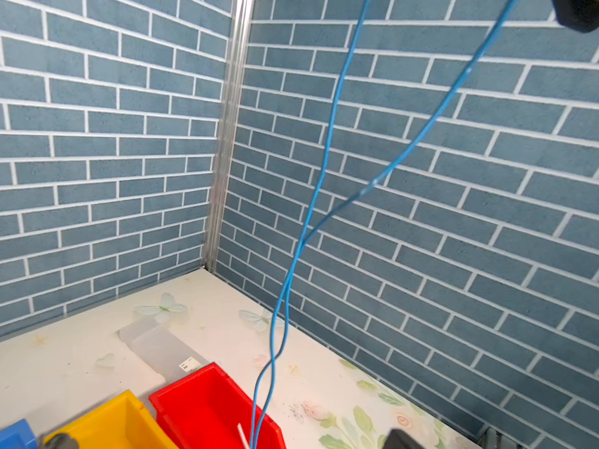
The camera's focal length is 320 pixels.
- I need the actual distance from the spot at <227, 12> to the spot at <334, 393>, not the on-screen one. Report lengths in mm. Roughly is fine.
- approximately 762 mm
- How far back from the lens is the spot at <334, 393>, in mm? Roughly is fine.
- approximately 594 mm
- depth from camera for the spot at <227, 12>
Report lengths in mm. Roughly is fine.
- approximately 706 mm
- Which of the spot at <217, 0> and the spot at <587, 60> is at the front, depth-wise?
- the spot at <587, 60>
